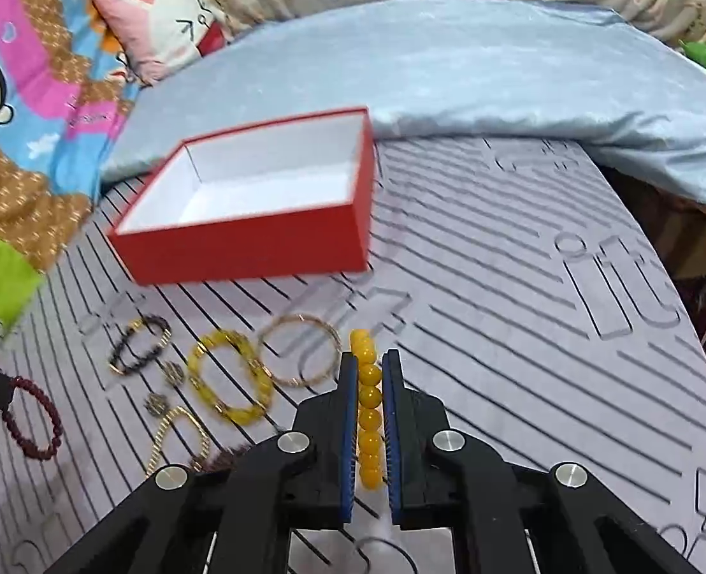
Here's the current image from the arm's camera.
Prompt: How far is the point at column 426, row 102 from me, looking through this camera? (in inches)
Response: Approx. 17.5 inches

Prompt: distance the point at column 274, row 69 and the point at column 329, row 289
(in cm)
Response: Approx. 56.7 centimeters

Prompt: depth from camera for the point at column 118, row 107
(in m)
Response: Approx. 0.627 meters

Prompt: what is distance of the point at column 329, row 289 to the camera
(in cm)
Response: Approx. 30.5 centimeters

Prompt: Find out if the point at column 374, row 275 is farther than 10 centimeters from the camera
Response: Yes

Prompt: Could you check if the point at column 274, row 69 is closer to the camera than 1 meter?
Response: Yes

